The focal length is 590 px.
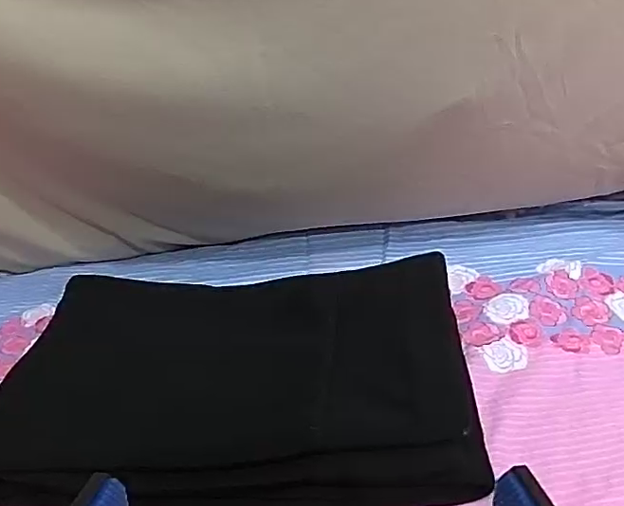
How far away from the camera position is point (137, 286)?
0.448 meters

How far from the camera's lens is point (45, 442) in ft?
0.979

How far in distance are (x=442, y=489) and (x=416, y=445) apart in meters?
0.035

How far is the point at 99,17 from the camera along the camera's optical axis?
1.252 feet

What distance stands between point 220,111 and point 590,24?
0.289 meters

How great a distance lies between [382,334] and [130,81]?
10.19 inches

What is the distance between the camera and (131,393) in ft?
1.085

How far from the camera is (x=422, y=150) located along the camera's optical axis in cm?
45.9

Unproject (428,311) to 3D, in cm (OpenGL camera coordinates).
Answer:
(7.3, -3.6, -36.3)

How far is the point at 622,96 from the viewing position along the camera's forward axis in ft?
1.381

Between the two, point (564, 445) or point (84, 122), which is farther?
point (84, 122)

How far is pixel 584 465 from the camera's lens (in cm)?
29.6

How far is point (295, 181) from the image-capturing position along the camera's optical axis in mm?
483

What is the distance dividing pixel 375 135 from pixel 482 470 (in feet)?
0.874

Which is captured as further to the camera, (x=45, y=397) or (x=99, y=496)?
(x=45, y=397)

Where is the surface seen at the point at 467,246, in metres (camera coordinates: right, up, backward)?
(0.142, 0.007, -0.524)

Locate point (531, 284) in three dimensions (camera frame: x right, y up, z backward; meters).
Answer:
(0.182, -0.023, -0.460)

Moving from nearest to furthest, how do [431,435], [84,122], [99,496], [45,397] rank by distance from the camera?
[99,496] < [431,435] < [45,397] < [84,122]

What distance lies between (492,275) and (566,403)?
0.525 ft

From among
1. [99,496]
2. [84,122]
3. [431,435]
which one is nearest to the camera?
[99,496]

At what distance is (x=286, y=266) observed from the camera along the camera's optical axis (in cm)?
53.4

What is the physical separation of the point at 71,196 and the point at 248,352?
260 mm
